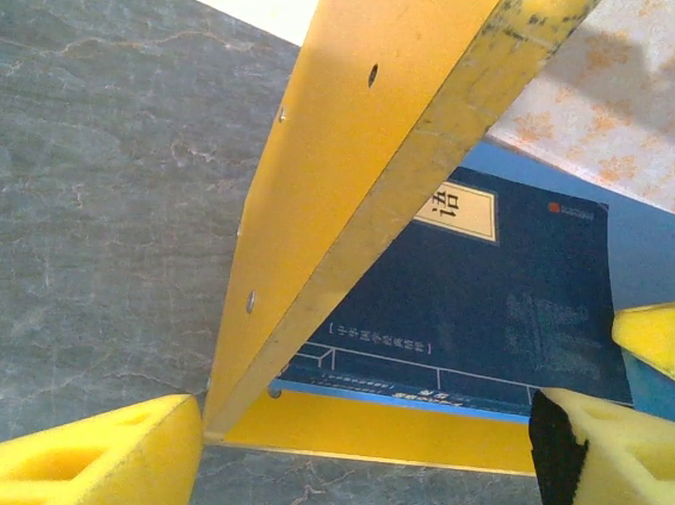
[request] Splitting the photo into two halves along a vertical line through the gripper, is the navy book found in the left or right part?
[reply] Right.
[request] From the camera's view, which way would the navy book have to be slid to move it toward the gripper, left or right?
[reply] Left.
